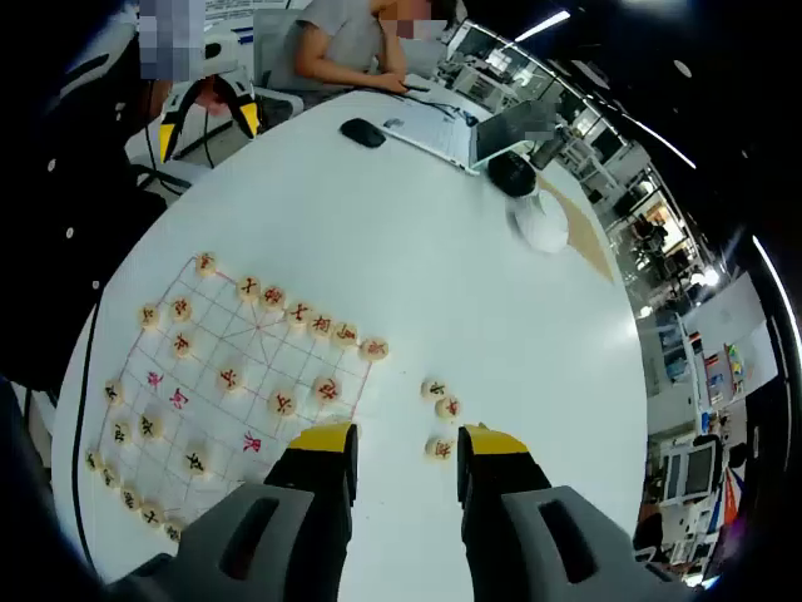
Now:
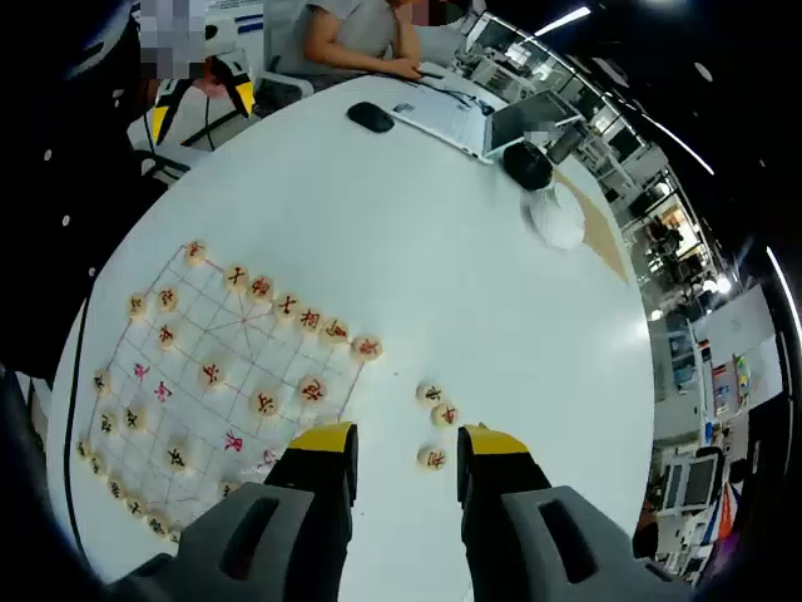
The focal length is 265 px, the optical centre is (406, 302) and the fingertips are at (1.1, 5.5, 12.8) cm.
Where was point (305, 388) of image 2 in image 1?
[320, 387]
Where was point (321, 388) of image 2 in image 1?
[336, 387]
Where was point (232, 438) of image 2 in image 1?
[250, 439]
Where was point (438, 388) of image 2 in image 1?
[441, 383]
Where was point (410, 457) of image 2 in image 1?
[417, 448]
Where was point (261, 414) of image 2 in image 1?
[280, 414]
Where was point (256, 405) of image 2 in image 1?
[275, 406]
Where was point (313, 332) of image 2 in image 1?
[325, 336]
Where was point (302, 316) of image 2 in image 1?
[314, 322]
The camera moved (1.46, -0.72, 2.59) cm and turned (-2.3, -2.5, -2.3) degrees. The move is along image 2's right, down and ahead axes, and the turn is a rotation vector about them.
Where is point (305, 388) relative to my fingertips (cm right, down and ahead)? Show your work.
Match in image 1: (320, 387)
Lens distortion: too large to triangulate
Depth by eye ≈ 20.9 cm
Right of the camera ≈ -8.8 cm
Down from the camera ≈ 7.4 cm
Offset = (right, down, depth) - fingertips = (-8.8, 7.4, 20.9) - (1.1, 5.5, 12.8) = (-9.9, 1.9, 8.1) cm
If I closed now, would that point be between the fingertips? no
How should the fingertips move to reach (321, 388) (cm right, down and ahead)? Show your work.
Match in image 1: (336, 387)
Lens distortion: small
Without the rotation = (336, 387) rotated by (2.3, 2.5, 2.3) degrees = (346, 372)
Parallax in x = 346 - 321 = 25 px
Pixels from centre = 346 - 406 = -60 px
Depth = (focal length * move right - pixels from centre * move ahead) / parallax = (265 * 1.46 - (-60) * 2.59) / 25 = (386.9 - (-155.4)) / 25 = 542.3 / 25 = 21.7 cm
Right of the camera ≈ -7.6 cm
Down from the camera ≈ 7.5 cm
Offset = (right, down, depth) - fingertips = (-7.6, 7.5, 21.7) - (1.1, 5.5, 12.8) = (-8.7, 2.0, 8.9) cm
If I closed now, would that point be between the fingertips? no
